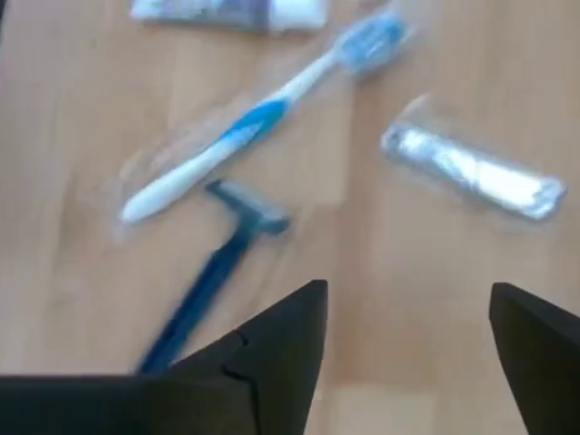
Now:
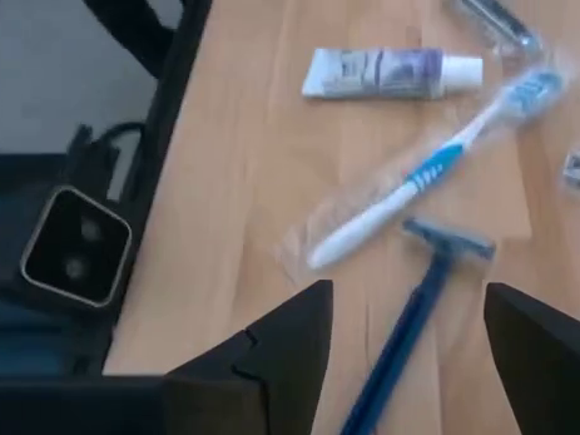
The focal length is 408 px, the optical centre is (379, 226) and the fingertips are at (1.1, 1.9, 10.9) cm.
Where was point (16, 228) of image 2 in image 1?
out of view
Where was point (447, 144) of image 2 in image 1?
[271, 99]
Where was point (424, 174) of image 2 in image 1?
[241, 132]
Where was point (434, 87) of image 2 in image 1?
[270, 24]
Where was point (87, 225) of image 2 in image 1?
out of view
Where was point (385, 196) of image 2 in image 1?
[198, 153]
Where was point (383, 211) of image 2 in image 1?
[194, 169]
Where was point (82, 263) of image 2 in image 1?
out of view
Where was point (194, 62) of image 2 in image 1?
out of view
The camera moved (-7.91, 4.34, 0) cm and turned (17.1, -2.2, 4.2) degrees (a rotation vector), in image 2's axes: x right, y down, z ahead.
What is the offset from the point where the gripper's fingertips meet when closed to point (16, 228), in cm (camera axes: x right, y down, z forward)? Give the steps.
Match in image 1: out of view, so can't triangulate
Depth by eye ≈ 15.4 cm
Right of the camera ≈ -13.9 cm
Down from the camera ≈ 0.1 cm
Offset = (right, down, depth) - fingertips = (-13.9, 0.1, 15.4) - (1.1, 1.9, 10.9) = (-15.0, -1.8, 4.5) cm
Between the fingers? no
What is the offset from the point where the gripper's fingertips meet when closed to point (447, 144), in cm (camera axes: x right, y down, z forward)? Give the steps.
Match in image 1: (271, 99)
Lens distortion: small
With the camera's turn undone = (271, 99) rotated by (-17.1, 2.2, -4.2) degrees = (288, 232)
Shift in x = 288 - 447 = -159 px
Pixels from centre = 288 - 379 = -91 px
Depth = (focal length · move right - pixels from centre · move ahead) / shift = (408 · (-7.91) - (-91) · 0) / (-159) = (-3227.28 - 0) / (-159) = -3227.28 / (-159) = 20.3 cm
Right of the camera = (x - centre x) · depth / focal length = (447 - 379) · 20.3 / 408 = 3.4 cm
Down from the camera = (y - centre y) · depth / focal length = (144 - 226) · 20.3 / 408 = -4.1 cm
Offset = (right, down, depth) - fingertips = (3.4, -4.1, 20.3) - (1.1, 1.9, 10.9) = (2.3, -6.0, 9.4) cm
Between the fingers? no
